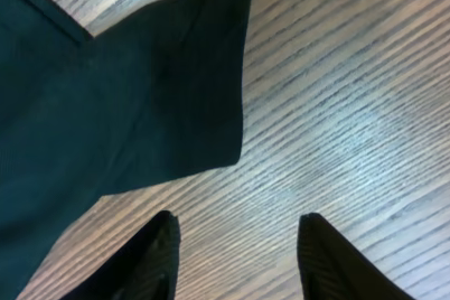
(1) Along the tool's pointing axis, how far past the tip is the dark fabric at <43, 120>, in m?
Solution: 0.068 m
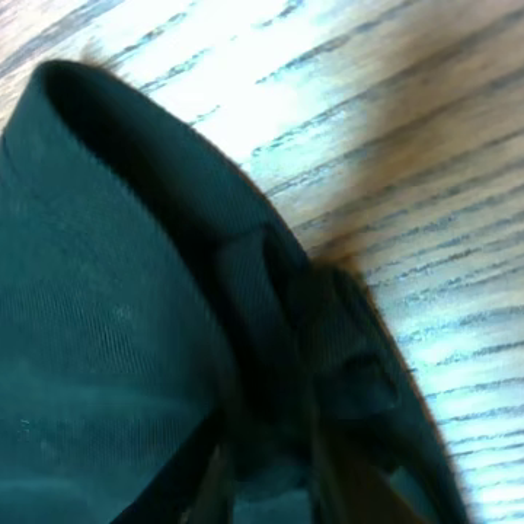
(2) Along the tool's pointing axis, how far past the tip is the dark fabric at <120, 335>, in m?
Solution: 0.028 m
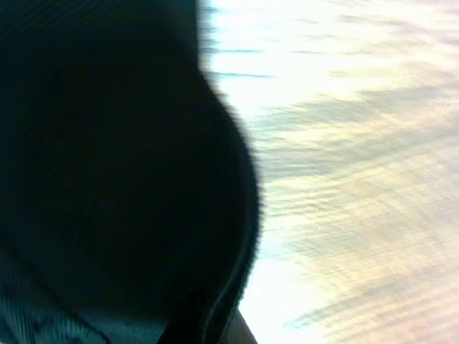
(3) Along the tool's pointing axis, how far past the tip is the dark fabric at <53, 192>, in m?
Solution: 0.064 m
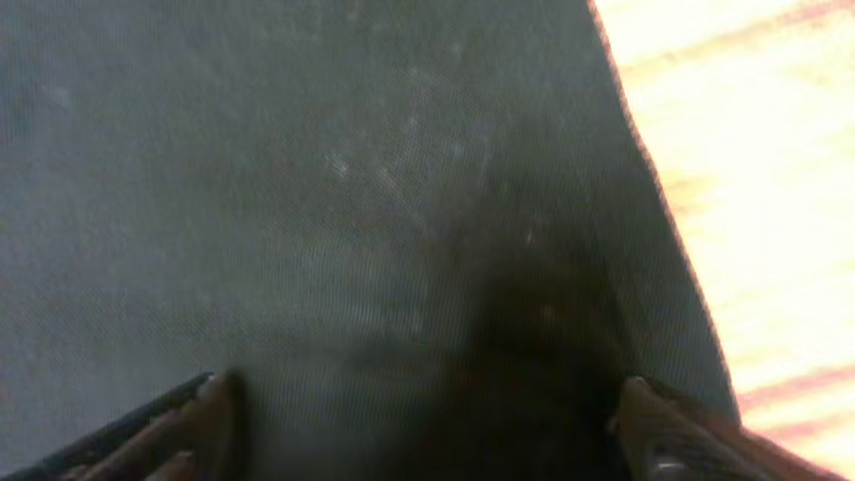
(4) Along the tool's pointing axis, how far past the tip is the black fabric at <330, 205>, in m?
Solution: 0.033 m
